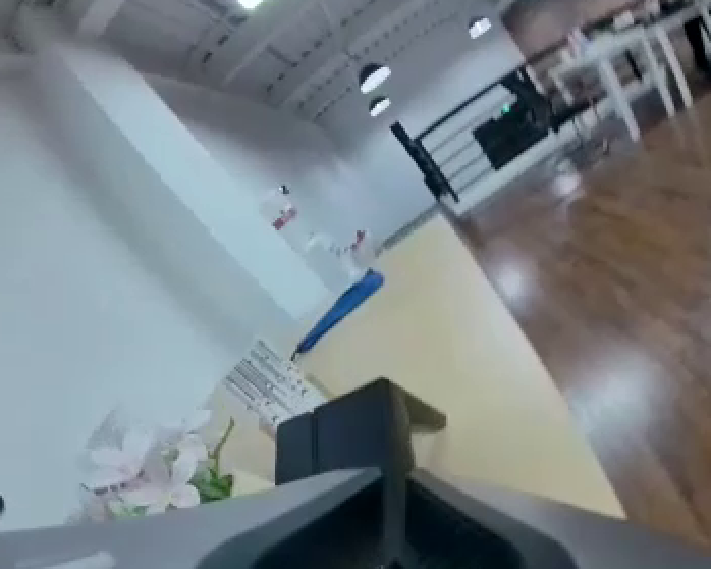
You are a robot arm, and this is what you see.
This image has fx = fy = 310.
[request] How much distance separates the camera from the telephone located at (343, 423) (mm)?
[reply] approximately 202mm
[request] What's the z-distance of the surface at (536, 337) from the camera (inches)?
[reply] approximately 46.3in
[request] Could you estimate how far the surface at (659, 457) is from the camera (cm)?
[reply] approximately 49.2cm
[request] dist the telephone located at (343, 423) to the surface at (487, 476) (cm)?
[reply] approximately 11.4cm
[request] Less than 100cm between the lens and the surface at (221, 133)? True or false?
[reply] false
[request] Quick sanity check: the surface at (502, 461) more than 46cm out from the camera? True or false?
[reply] false
